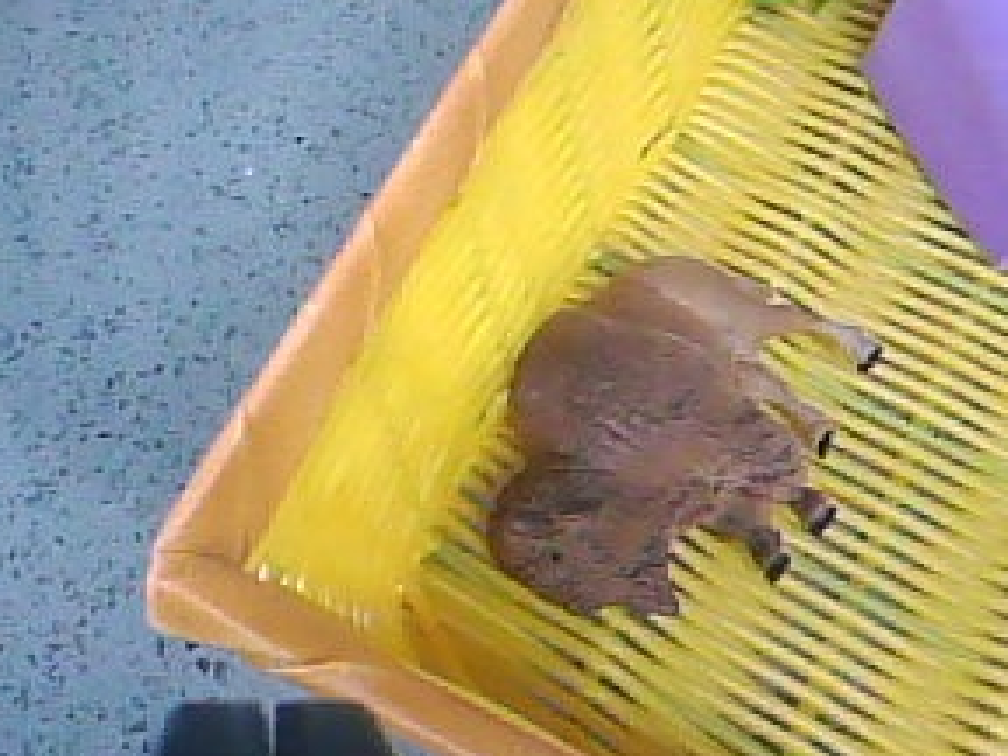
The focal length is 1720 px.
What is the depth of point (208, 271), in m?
0.370
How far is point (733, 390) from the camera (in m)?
0.318
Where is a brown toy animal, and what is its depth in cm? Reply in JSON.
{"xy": [656, 425], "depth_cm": 31.3}
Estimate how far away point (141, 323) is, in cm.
36.2
